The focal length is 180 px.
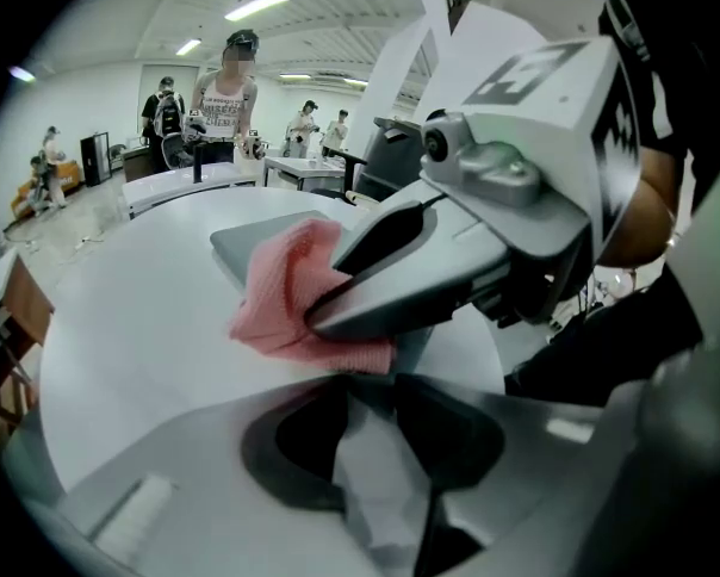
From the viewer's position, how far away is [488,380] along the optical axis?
0.15 metres

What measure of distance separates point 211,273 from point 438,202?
0.19m

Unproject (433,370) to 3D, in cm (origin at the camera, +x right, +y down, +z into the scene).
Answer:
(6.3, 7.2, 14.2)

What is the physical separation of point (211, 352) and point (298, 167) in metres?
1.56

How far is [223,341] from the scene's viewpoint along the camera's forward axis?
0.10 meters

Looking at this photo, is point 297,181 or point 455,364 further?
point 297,181

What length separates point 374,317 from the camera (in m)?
0.10

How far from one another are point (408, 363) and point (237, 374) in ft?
0.41

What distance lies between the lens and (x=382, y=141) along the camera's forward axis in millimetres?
1133

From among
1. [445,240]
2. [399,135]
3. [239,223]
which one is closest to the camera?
[445,240]

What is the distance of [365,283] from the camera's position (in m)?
0.10

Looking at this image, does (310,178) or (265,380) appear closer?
(265,380)

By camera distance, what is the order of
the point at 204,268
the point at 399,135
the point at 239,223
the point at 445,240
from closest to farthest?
the point at 445,240 < the point at 204,268 < the point at 239,223 < the point at 399,135

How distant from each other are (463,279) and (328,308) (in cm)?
7.6

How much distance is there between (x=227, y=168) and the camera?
868mm

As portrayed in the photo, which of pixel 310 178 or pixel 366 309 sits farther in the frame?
pixel 310 178

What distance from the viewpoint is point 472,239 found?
7.4 cm

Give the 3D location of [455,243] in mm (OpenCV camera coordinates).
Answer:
(46, -22, 79)

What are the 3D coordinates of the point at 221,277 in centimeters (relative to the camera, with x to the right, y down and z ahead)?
(-12.1, -0.9, 13.5)

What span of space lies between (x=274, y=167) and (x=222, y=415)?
5.642 feet

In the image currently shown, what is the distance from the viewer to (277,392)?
0.10 m

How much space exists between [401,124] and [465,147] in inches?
57.43

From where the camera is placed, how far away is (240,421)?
76 millimetres
